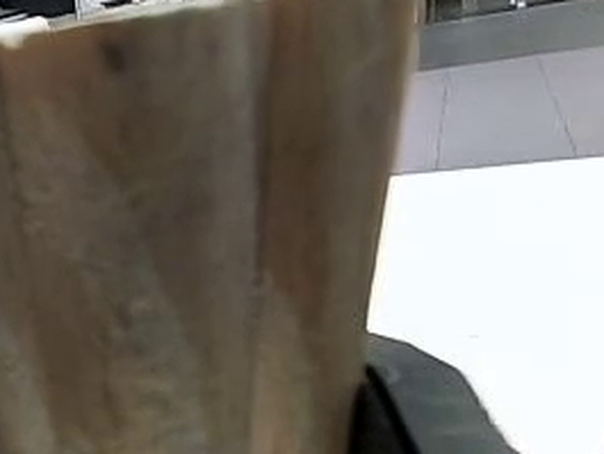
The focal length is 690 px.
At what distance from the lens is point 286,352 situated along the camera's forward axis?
69 mm

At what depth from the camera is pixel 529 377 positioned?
0.44m

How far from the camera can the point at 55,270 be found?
0.06 meters

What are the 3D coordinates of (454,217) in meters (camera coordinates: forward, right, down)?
(0.658, 0.130, -0.006)

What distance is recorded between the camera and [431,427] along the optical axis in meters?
0.07

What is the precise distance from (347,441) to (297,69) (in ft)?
0.13

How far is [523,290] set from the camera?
1.740ft

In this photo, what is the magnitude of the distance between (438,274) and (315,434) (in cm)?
50.2

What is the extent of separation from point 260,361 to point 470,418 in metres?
0.02

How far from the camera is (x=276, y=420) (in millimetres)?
71

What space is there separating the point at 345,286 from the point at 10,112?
0.116ft

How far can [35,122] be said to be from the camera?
5.8cm

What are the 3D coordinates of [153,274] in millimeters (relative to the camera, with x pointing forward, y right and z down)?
(63, -14, 4)

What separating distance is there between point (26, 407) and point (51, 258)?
17 millimetres

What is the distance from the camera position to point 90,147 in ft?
0.19

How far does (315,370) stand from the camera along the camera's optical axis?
0.07m

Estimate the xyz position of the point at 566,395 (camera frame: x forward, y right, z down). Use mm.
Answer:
(418, 142, 95)
